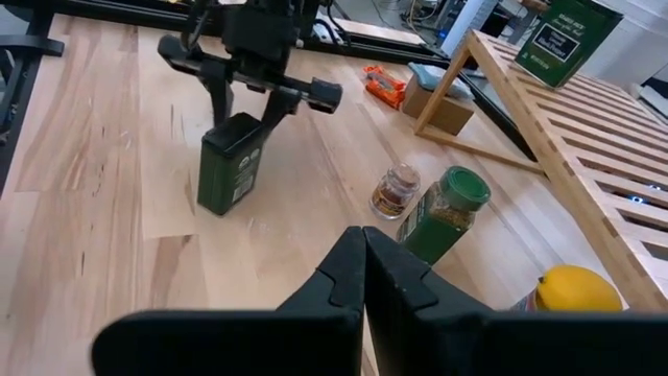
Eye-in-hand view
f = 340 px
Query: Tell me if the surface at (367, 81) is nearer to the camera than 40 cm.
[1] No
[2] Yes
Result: 1
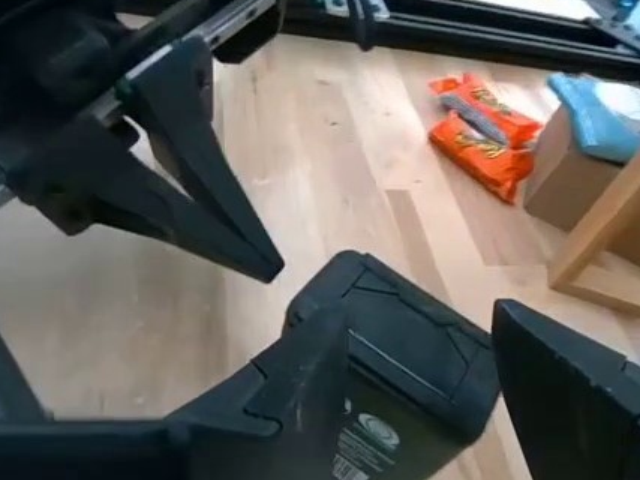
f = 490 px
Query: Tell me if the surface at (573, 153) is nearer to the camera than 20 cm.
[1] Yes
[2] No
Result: 2
